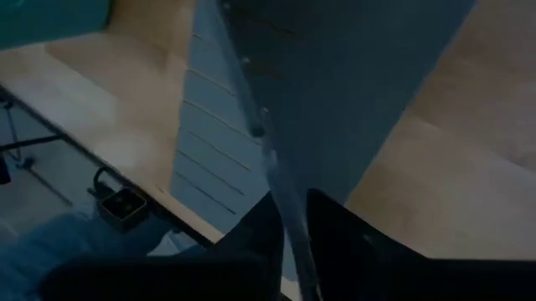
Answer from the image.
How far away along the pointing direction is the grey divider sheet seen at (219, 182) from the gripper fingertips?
17.2 cm
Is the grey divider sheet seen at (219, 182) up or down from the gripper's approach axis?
Down
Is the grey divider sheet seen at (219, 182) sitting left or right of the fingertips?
Left
